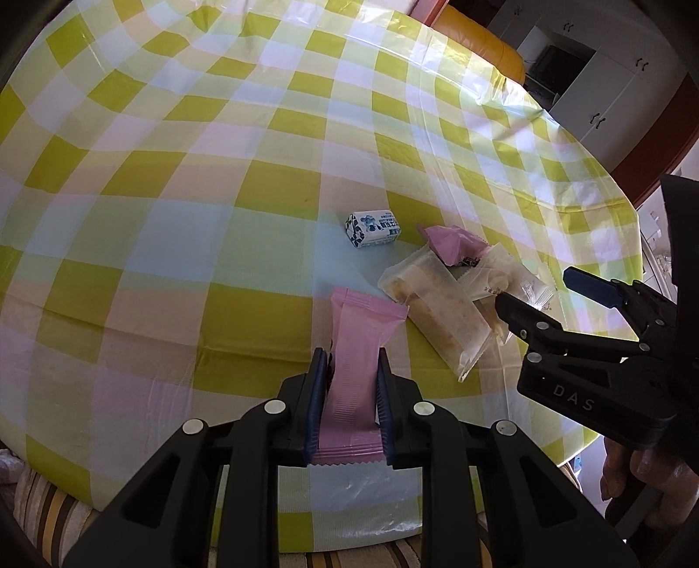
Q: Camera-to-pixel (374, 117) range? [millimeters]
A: 287 millimeters
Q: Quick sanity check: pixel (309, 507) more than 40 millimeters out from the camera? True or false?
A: True
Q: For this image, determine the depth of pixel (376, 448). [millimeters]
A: 88 millimeters
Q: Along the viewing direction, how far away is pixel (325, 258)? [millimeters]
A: 163 millimeters
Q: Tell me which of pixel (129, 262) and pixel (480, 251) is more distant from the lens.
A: Pixel (480, 251)
